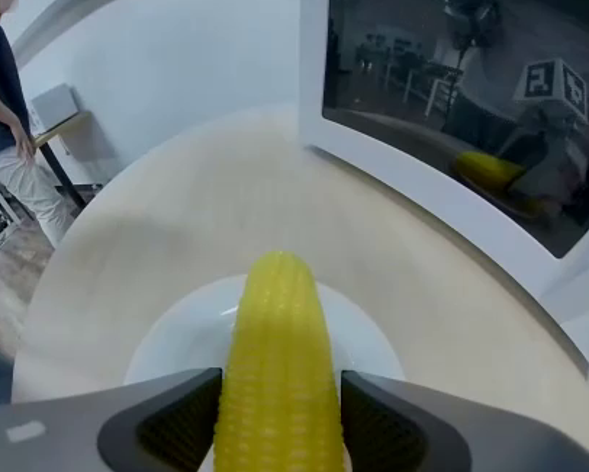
Input: Let me know the depth of the point at (334, 195). Reply in plain English.
Output: Around 0.229 meters.
Input: The small white plate @ (161, 331) to the yellow corn cob @ (274, 440), how far? Reply in plain English.
Output: Somewhere around 0.092 meters.
Input: Tell which is farther away: the small white plate @ (161, 331) or the point at (113, 147). Reply in plain English.
Output: The point at (113, 147) lies farther out.
Input: Which has the larger depth value, the point at (390, 150) or the point at (99, 403)? Reply in plain English.
Output: Probably the point at (390, 150).
Input: how far away is the point at (99, 403) from the point at (390, 150)
Reply in plain English.
Output: Approximately 0.260 meters.
Input: Using depth, how far is the point at (399, 237) from the point at (113, 147)? Reply in plain English.
Output: Around 1.958 meters.
Input: Say how far the point at (451, 217) is from the point at (334, 195). Reply in plain English.
Output: 0.115 meters or so.
Input: Could you check if the yellow corn cob @ (274, 440) is closer to the camera than 0.03 meters?
Output: No
